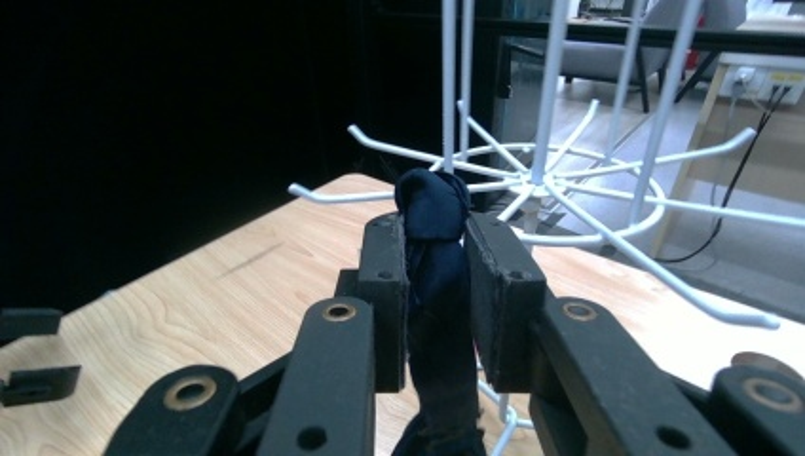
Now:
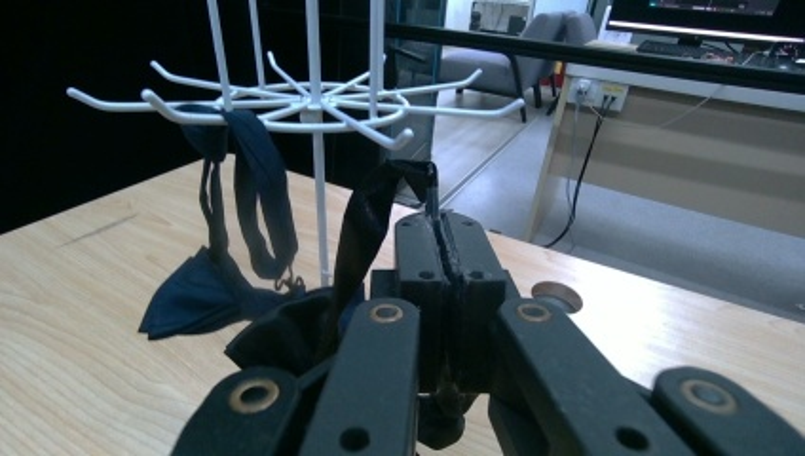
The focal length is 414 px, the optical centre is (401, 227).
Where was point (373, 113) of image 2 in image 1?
[632, 217]
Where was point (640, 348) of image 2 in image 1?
out of view
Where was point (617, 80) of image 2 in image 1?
[795, 67]
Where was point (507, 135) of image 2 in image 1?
[627, 128]
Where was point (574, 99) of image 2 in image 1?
[729, 92]
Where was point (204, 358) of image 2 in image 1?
hidden
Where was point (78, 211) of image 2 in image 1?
[231, 239]
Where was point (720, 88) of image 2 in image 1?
out of view
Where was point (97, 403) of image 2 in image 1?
out of view
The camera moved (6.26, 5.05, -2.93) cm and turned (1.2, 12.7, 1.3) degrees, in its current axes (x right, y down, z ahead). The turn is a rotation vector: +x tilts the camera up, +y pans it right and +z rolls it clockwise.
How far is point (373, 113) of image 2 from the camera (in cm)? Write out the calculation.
Match in image 1: (632, 217)
Lens distortion: small
Corrected for the turn = (632, 217) rotated by (-1.2, -12.7, -1.3) degrees = (523, 222)
Disparity in x = 523 - 373 = 150 px
Pixels from centre = 523 - 401 = 122 px
Depth = (focal length · move right - pixels from centre · move ahead) / disparity = (414 · 6.26 - 122 · (-2.93)) / 150 = (2591.64 - (-357.46)) / 150 = 2949.1 / 150 = 19.7 cm
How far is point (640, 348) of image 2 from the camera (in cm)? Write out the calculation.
Match in image 1: out of view, so can't triangulate
Depth ≈ 35.5 cm
